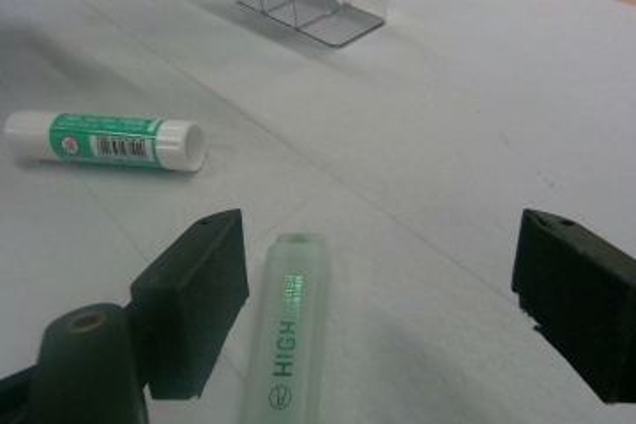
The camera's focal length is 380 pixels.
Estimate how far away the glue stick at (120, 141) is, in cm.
18.7
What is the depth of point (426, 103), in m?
0.233
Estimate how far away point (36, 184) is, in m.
0.197
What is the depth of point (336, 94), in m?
0.240
